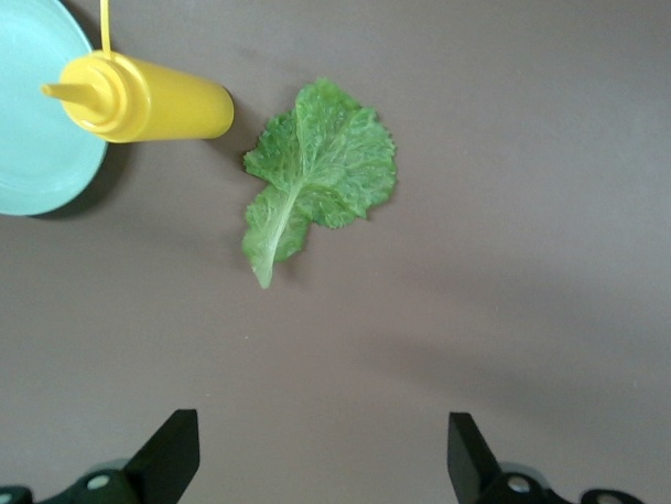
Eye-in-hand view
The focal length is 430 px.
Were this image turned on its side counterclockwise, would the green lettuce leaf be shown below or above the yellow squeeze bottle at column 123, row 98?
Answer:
above
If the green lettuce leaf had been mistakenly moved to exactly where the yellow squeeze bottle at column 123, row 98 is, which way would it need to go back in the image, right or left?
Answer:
right
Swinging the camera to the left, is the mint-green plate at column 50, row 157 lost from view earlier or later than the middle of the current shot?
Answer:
later
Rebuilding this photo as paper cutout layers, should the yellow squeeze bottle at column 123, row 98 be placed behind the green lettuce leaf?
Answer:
no
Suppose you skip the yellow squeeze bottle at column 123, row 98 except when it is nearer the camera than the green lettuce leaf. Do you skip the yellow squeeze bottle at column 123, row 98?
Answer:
no
